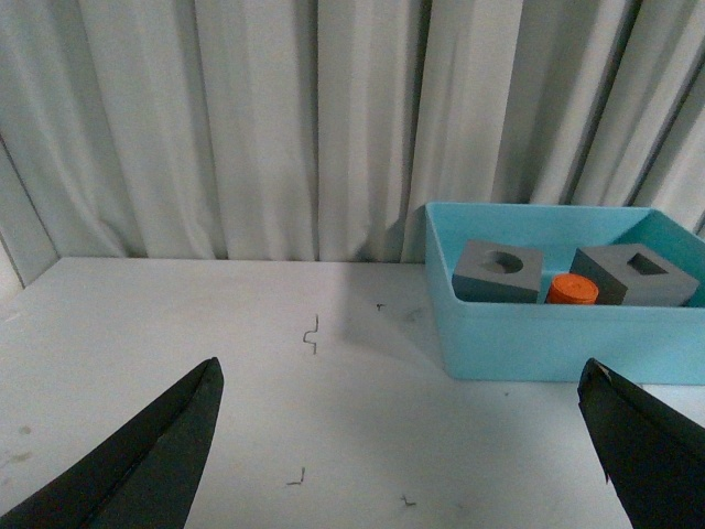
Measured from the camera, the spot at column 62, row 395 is 43.7 centimeters away.
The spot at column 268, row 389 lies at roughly 44.7 centimeters from the camera.
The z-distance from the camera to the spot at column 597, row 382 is 9.4 centimeters.
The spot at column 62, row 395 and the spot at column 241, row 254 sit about 28.9 centimeters from each other.
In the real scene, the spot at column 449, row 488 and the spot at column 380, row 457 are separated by 6.2 centimeters, point to point.
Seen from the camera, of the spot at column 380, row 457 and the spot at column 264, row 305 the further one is the spot at column 264, row 305.
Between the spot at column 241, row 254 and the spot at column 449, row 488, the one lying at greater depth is the spot at column 241, row 254.
